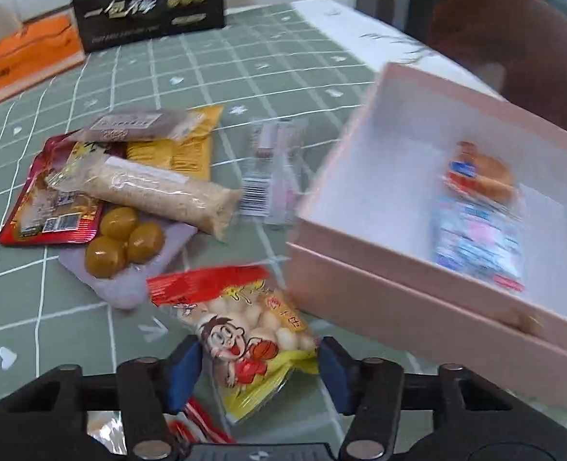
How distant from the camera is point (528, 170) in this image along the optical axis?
261 millimetres

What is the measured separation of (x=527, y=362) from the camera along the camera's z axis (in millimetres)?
138

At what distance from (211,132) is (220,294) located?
0.191 m

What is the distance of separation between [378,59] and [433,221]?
287 millimetres

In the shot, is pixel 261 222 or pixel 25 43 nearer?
pixel 261 222

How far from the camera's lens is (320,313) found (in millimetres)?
187

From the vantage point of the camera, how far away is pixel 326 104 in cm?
33.7

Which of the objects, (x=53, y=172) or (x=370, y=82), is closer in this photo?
(x=53, y=172)

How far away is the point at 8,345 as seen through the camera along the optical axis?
0.168 meters

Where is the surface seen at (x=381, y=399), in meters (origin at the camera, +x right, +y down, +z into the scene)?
(0.023, 0.038, 0.074)

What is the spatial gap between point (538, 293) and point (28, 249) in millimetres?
366

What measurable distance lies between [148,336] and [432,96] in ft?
0.886

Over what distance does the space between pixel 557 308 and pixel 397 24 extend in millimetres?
3053

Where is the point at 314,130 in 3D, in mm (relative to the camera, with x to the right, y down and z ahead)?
(28, -87, 306)

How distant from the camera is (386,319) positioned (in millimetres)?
165

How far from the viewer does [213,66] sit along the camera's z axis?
39.6cm

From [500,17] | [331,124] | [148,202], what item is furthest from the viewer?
[500,17]

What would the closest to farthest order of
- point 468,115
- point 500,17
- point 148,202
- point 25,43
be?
point 148,202 < point 468,115 < point 25,43 < point 500,17

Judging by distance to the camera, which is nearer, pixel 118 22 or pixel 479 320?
pixel 479 320

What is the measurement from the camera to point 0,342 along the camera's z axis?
0.168 meters

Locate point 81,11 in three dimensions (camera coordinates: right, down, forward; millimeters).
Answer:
(-304, -352, 423)

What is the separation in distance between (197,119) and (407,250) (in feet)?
0.592

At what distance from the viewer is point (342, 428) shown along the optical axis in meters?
0.152
